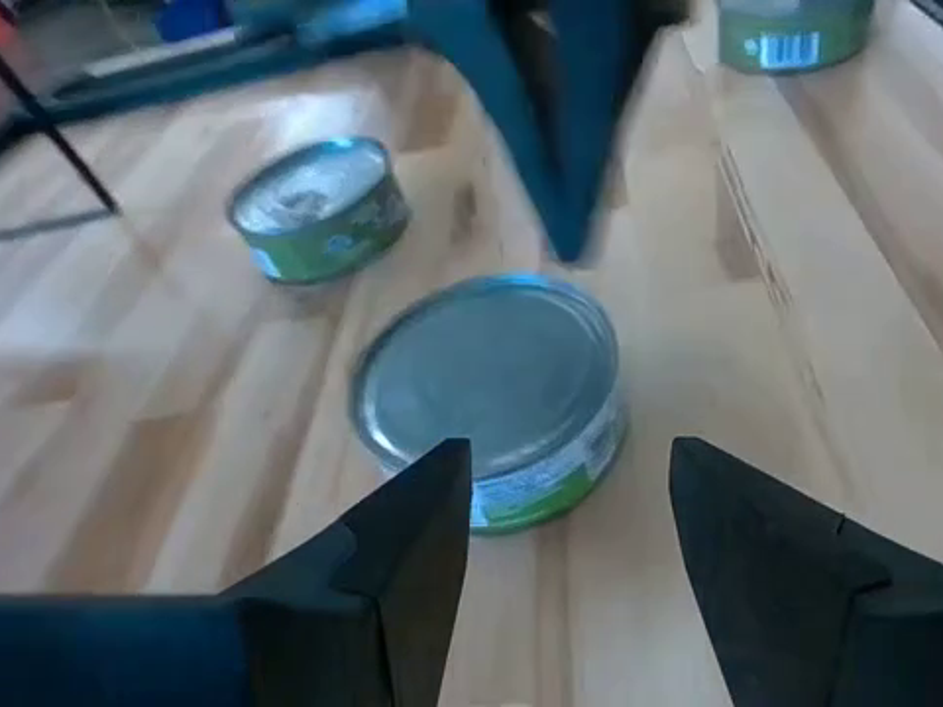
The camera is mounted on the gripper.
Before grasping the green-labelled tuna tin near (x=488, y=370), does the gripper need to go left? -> Yes
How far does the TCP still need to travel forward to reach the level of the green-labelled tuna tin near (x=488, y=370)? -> 79 mm
